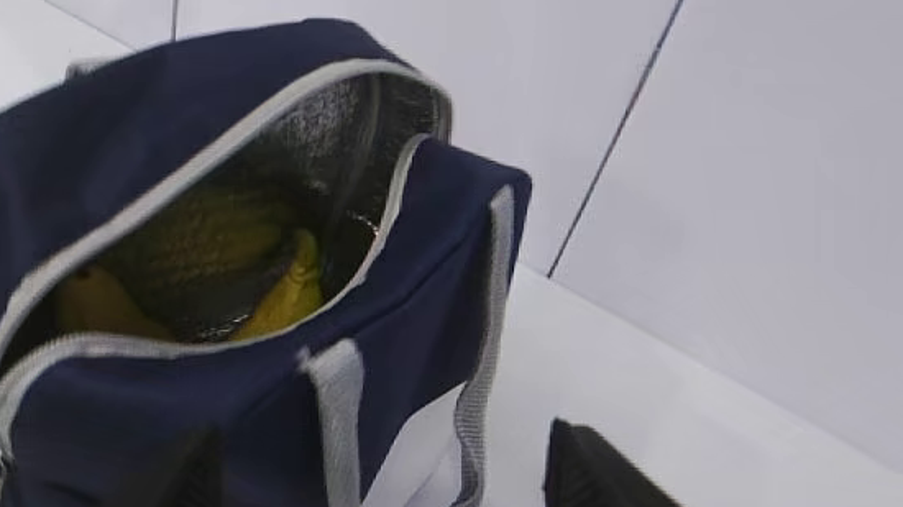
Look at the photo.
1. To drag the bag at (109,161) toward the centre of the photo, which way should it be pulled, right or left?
Right
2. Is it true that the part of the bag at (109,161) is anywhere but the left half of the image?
No
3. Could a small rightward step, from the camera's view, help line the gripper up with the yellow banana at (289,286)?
No
